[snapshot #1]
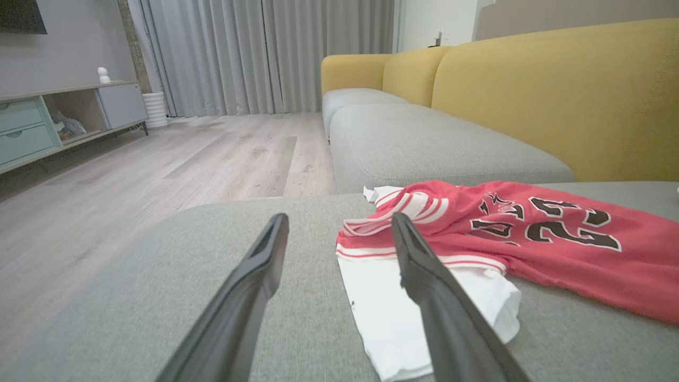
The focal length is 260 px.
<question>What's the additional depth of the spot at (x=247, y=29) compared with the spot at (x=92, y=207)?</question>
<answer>The spot at (x=247, y=29) is farther by 183.1cm.</answer>
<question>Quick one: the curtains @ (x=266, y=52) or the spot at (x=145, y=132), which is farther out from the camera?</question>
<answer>The curtains @ (x=266, y=52) are further away.</answer>
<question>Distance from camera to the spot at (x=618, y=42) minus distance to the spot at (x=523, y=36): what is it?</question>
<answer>That's about -32.5cm.</answer>
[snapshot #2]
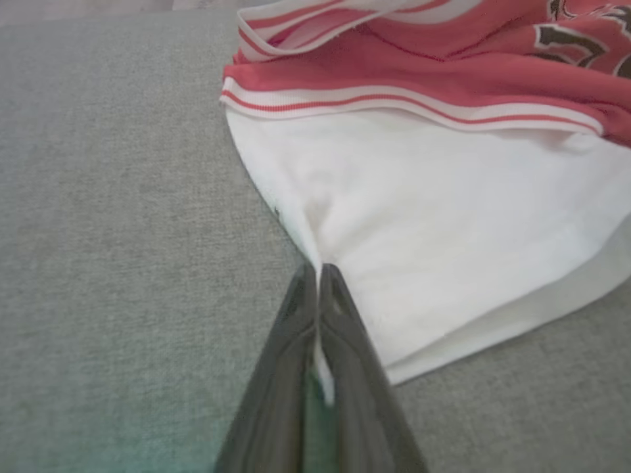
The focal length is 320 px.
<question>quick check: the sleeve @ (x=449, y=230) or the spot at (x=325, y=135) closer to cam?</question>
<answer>The sleeve @ (x=449, y=230) is nearer the lens.</answer>
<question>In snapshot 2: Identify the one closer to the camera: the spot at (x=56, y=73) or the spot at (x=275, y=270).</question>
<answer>I'd say the spot at (x=275, y=270).</answer>
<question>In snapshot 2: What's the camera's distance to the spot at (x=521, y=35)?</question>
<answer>Depth: 13.7cm.</answer>
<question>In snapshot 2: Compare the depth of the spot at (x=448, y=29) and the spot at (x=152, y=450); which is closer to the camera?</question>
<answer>The closer one is the spot at (x=152, y=450).</answer>
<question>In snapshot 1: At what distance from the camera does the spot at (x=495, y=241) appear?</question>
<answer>It's about 24.2cm away.</answer>
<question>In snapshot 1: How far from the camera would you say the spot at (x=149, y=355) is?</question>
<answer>Roughly 18.7cm.</answer>
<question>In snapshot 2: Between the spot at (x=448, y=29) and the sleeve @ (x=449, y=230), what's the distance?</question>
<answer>Just about 8.7cm.</answer>
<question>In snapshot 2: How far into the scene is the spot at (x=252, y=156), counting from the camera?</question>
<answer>I'd say 12.5cm.</answer>
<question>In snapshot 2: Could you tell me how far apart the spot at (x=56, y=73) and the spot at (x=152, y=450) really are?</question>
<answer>I get 19.2cm.</answer>
